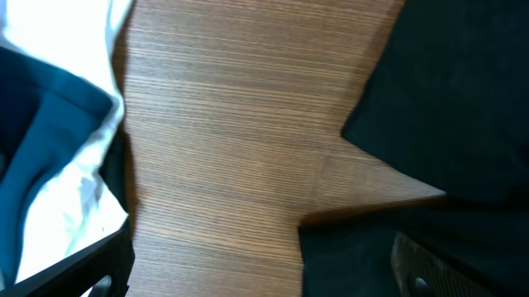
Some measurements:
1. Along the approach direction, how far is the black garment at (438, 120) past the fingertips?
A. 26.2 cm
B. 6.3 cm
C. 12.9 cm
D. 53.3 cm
C
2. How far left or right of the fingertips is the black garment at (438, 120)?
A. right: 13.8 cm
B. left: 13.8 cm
A
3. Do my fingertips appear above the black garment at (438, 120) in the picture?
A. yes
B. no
B
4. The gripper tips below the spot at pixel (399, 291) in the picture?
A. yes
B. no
B
